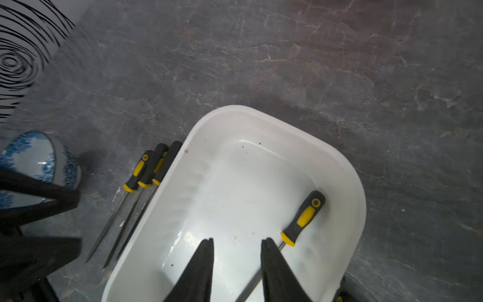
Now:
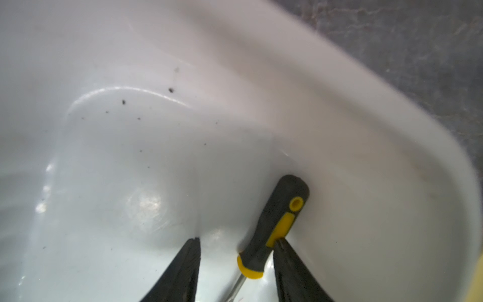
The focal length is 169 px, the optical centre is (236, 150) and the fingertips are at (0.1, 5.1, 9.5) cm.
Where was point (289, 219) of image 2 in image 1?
[312, 210]
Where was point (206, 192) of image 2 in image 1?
[269, 190]
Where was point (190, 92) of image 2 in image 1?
[267, 144]
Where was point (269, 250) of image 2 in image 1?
[300, 228]
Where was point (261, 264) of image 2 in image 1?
[294, 237]
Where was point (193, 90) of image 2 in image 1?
[268, 144]
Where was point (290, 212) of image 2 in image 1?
[312, 206]
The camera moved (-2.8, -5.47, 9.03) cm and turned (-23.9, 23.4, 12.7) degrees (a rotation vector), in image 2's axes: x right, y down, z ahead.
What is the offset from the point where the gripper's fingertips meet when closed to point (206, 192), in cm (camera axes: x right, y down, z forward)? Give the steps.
Match in image 1: (269, 190)
Lens distortion: small
With the camera's turn undone = (269, 190) rotated by (23.9, -23.4, -12.7) degrees = (199, 118)
Disparity in y = 118 - 192 = -74 px
Pixels from centre = 118 - 150 = -32 px
Depth = (focal length * move down - pixels from centre * move ahead) / disparity = (169 * (-5.47) - (-32) * 9.03) / (-74) = (-924.43 - (-288.96)) / (-74) = -635.47 / (-74) = 8.6 cm
Right of the camera = (x - centre x) * depth / focal length = (206 - 236) * 8.6 / 169 = -1.5 cm
Down from the camera = (y - centre y) * depth / focal length = (192 - 150) * 8.6 / 169 = 2.1 cm
Offset = (right, down, depth) - fingertips = (-1.5, 2.1, 8.6) - (0.1, 5.1, 9.5) = (-1.6, -3.0, -0.9) cm
Between the fingers? no
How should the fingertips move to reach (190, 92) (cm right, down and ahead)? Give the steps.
Match in image 1: (267, 144)
Lens distortion: small, but non-square pixels can throw off triangulation
Depth by eye ~ 8.1 cm
Right of the camera ~ -2.2 cm
Down from the camera ~ -2.6 cm
Offset = (right, down, depth) - fingertips = (-2.2, -2.6, 8.1) - (0.1, 5.1, 9.5) = (-2.3, -7.7, -1.4) cm
Between the fingers? no
